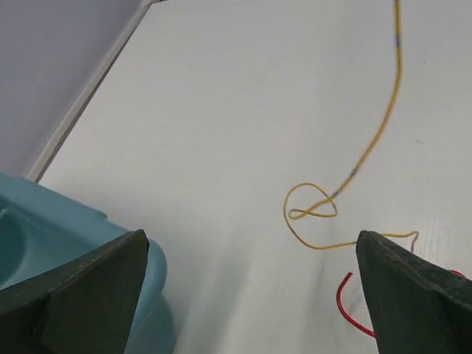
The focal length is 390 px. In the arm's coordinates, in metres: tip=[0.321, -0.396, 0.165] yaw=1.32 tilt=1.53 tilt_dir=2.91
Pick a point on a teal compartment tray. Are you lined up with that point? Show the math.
Teal compartment tray: pixel (15, 229)
Going straight down, the gripper lands at: (346, 338)
Gap right in the image ≈ -0.322 m
Gap up in the image ≈ 0.137 m
Image right, in the arm's axes = (cos(yaw), sin(yaw)) = (cos(1.32), sin(1.32)) = (0.248, 0.969)
Image up, in the arm's axes = (-sin(yaw), cos(yaw)) = (-0.969, 0.248)
Move = gap right · image right + gap up · image up = -0.322 · (0.248, 0.969) + 0.137 · (-0.969, 0.248) = (-0.213, -0.278) m
Target = tip + move = (0.321, -0.396) + (-0.213, -0.278) = (0.108, -0.674) m
Length of the move = √((-0.213)² + (-0.278)²) = 0.350 m
Lined up (within 0.02 m)? 0.350 ≥ 0.02, so no
